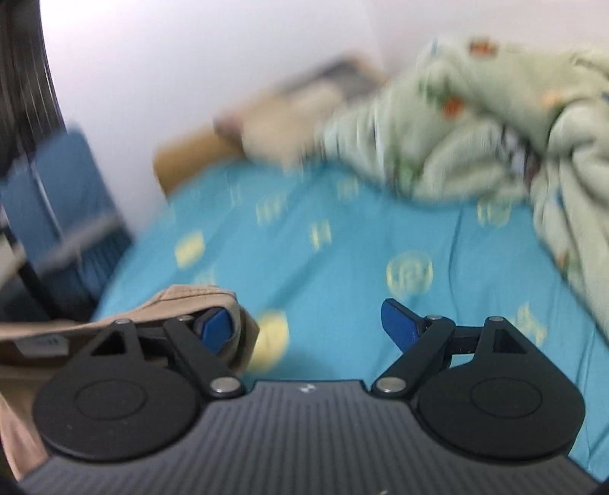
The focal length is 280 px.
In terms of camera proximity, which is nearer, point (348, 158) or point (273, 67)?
point (348, 158)

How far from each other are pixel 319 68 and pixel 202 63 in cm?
50.4

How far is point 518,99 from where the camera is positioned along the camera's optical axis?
10.72 inches

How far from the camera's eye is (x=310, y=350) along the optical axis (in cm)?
26.6

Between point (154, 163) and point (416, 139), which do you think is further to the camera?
point (154, 163)

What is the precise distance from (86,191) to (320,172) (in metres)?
1.135

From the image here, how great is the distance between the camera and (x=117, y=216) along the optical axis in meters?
1.065

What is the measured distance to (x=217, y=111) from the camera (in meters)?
1.094

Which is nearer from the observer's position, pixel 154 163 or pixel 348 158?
pixel 348 158

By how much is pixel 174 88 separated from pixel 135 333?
1264 millimetres

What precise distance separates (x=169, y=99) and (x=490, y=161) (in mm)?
1205

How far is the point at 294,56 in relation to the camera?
41.60 inches

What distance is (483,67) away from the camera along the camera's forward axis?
0.996 feet

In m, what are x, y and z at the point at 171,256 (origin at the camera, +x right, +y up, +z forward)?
(-0.291, -0.044, 0.546)

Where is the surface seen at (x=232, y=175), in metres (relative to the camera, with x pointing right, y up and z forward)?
(-0.262, 0.205, 0.929)

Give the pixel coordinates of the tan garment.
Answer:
(190, 301)

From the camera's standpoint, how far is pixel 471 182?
398mm

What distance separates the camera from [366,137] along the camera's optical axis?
53.2 centimetres
